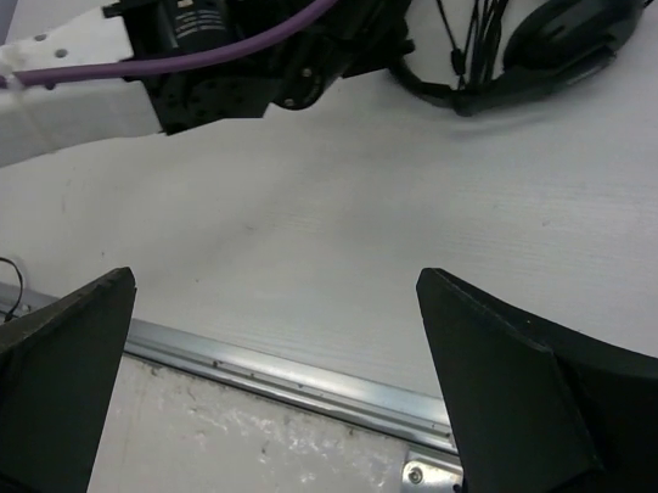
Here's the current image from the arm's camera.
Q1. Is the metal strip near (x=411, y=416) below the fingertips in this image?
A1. yes

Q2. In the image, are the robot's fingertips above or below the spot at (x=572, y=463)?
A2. above

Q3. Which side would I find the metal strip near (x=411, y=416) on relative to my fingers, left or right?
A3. right

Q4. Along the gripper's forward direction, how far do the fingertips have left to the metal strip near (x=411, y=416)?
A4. 43 millimetres

